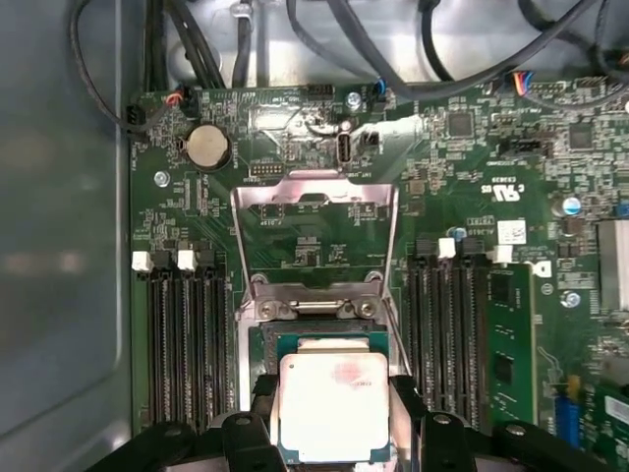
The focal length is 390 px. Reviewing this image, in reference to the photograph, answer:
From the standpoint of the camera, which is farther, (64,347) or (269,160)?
(269,160)

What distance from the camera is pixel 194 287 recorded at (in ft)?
0.603

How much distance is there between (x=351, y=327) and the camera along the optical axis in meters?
0.162

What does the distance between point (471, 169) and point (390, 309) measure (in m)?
0.078

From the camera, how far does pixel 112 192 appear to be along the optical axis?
181 millimetres

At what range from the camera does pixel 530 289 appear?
0.151 meters

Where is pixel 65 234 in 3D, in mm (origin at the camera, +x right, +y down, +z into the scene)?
(-93, -2, 146)

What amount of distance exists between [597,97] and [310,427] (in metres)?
0.203

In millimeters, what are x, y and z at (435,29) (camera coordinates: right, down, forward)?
(66, -111, 205)

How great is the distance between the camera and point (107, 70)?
0.582 feet

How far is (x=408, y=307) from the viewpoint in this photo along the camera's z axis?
185mm

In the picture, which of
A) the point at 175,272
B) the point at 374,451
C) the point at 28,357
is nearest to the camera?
the point at 28,357

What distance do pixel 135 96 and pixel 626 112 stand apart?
241 millimetres

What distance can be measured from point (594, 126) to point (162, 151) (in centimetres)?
21.1

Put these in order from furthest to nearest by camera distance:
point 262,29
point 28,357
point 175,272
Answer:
point 262,29 → point 175,272 → point 28,357

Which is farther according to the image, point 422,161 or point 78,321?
point 422,161

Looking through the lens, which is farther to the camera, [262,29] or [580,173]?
[262,29]

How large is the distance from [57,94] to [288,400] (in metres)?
0.144

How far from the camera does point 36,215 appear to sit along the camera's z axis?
0.131 meters

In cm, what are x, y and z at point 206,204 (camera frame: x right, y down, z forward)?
(-5.1, -1.8, 18.9)

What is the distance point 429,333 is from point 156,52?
0.661 ft

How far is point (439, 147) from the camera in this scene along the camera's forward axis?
0.618 feet

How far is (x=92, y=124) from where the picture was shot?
165mm
